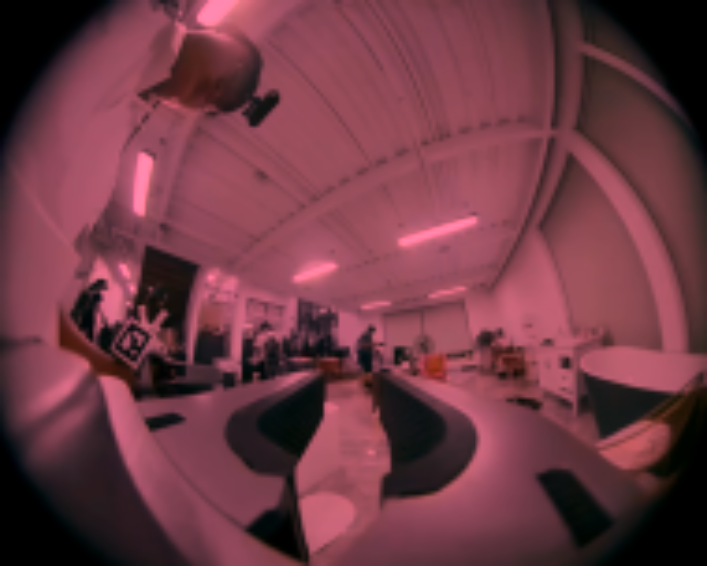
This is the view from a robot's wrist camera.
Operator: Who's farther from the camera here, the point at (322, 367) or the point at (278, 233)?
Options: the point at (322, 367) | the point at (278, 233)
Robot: the point at (322, 367)
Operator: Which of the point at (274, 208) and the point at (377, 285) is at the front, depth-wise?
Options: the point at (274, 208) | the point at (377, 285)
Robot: the point at (274, 208)
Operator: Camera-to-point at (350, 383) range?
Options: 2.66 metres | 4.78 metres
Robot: 4.78 metres
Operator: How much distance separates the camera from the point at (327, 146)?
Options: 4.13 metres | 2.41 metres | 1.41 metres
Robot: 1.41 metres
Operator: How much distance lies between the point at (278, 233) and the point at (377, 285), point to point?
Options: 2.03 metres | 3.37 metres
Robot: 3.37 metres
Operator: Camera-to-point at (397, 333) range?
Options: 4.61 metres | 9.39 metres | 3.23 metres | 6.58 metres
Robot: 6.58 metres
